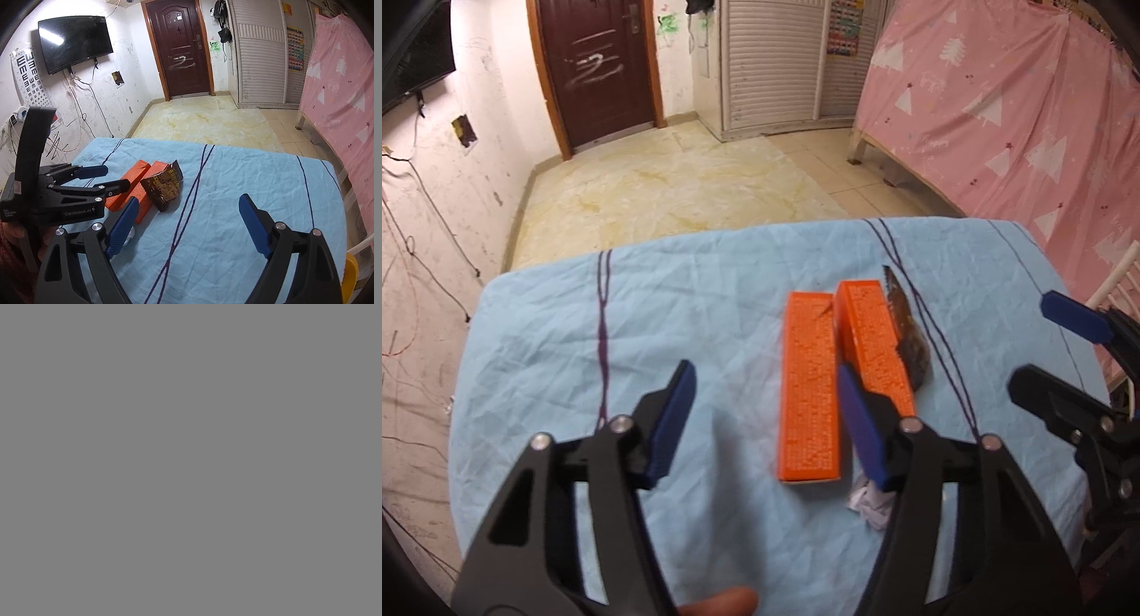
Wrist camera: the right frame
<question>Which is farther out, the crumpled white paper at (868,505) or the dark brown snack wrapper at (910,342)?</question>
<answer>The dark brown snack wrapper.</answer>
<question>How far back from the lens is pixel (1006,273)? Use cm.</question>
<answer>Roughly 20.2 centimetres.</answer>
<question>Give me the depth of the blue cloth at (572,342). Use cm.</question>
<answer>It's 14.7 centimetres away.</answer>
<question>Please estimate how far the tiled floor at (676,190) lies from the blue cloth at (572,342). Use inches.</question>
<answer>Somewhere around 59.4 inches.</answer>
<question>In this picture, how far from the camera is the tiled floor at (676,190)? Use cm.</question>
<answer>Roughly 146.9 centimetres.</answer>
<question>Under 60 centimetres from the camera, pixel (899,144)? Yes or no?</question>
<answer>no</answer>
